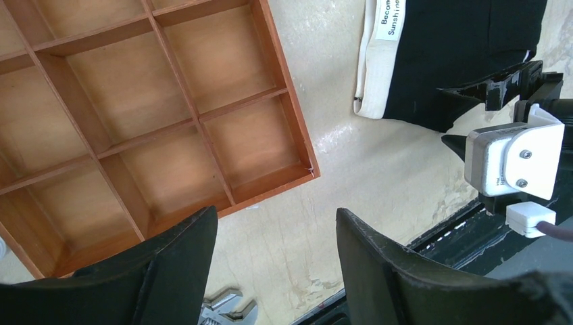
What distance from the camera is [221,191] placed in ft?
1.020

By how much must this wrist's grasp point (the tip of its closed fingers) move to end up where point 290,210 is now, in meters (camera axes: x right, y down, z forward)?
(0.007, 0.031, 0.194)

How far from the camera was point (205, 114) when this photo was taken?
0.269 metres

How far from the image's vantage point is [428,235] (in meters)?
0.410

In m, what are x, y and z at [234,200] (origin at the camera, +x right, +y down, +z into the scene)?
(-0.051, 0.034, 0.271)

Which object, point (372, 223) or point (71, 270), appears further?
point (372, 223)

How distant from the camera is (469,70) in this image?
349 mm

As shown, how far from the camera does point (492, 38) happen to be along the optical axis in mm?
344

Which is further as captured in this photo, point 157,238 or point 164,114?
point 164,114

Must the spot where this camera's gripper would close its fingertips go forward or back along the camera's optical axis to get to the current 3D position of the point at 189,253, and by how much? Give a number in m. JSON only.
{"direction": "back", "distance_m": 0.043}

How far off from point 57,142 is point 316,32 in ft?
0.870

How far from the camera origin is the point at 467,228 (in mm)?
422

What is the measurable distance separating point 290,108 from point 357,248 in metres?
0.190

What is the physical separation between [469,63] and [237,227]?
335 mm

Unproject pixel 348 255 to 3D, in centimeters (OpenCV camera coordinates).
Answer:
(2.3, 3.7, 11.6)

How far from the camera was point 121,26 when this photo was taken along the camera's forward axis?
21.3cm

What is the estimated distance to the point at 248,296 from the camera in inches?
14.16

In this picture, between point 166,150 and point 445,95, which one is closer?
point 166,150

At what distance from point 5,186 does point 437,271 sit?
1.031 ft

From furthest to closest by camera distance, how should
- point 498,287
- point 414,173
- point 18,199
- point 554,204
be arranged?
point 554,204 > point 414,173 > point 18,199 > point 498,287

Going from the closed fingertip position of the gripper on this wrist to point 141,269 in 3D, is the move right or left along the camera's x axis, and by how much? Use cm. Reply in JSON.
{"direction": "left", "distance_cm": 3.0}

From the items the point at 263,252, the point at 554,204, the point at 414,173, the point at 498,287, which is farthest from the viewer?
the point at 554,204

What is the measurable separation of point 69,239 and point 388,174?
0.356 meters

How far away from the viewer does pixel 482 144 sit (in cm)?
18.6

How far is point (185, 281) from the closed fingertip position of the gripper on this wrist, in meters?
0.058

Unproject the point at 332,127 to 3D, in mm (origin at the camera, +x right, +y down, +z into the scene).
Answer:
(48, -40, 328)

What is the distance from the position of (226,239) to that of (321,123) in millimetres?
169
